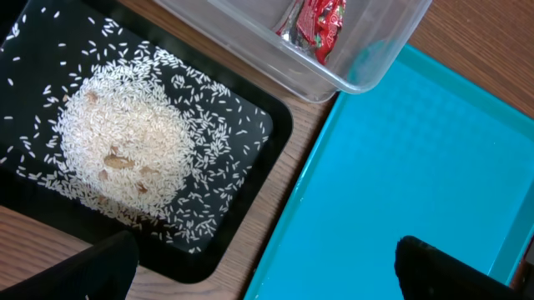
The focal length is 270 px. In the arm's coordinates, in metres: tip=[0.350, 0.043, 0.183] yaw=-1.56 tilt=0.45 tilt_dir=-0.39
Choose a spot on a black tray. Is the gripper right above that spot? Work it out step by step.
Black tray: at (32, 200)
Spot straight below the gripper: (233, 175)
Error right in the image ≈ -0.176 m
Error up in the image ≈ -0.020 m
Image right, in the arm's axes = (cos(yaw), sin(yaw)) = (cos(-1.56), sin(-1.56)) = (0.011, -1.000)
Image up, in the arm's axes = (-sin(yaw), cos(yaw)) = (1.000, 0.011)
Move = error right × image right + error up × image up = -0.176 × (0.011, -1.000) + (-0.020) × (1.000, 0.011) = (-0.022, 0.176) m
Goal = tip + move = (0.350, 0.043) + (-0.022, 0.176) = (0.328, 0.219) m
Distance to move = √((-0.022)² + 0.176²) = 0.177 m
Lined up (within 0.02 m)? 0.177 ≥ 0.02, so no
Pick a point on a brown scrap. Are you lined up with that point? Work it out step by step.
Brown scrap: at (115, 162)
Spot straight below the gripper: (233, 175)
Error right in the image ≈ -0.111 m
Error up in the image ≈ 0.013 m
Image right, in the arm's axes = (cos(yaw), sin(yaw)) = (cos(-1.56), sin(-1.56)) = (0.011, -1.000)
Image up, in the arm's axes = (-sin(yaw), cos(yaw)) = (1.000, 0.011)
Move = error right × image right + error up × image up = -0.111 × (0.011, -1.000) + 0.013 × (1.000, 0.011) = (0.012, 0.111) m
Goal = tip + move = (0.350, 0.043) + (0.012, 0.111) = (0.362, 0.154) m
Distance to move = √(0.012² + 0.111²) = 0.112 m
Lined up (within 0.02 m)? 0.112 ≥ 0.02, so no
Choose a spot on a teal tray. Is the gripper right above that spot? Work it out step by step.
Teal tray: at (418, 171)
Spot straight below the gripper: (233, 175)
Error right in the image ≈ 0.213 m
Error up in the image ≈ 0.002 m
Image right, in the arm's axes = (cos(yaw), sin(yaw)) = (cos(-1.56), sin(-1.56)) = (0.011, -1.000)
Image up, in the arm's axes = (-sin(yaw), cos(yaw)) = (1.000, 0.011)
Move = error right × image right + error up × image up = 0.213 × (0.011, -1.000) + 0.002 × (1.000, 0.011) = (0.004, -0.213) m
Goal = tip + move = (0.350, 0.043) + (0.004, -0.213) = (0.354, -0.170) m
Distance to move = √(0.004² + (-0.213)²) = 0.213 m
Lined up (within 0.02 m)? 0.213 ≥ 0.02, so no
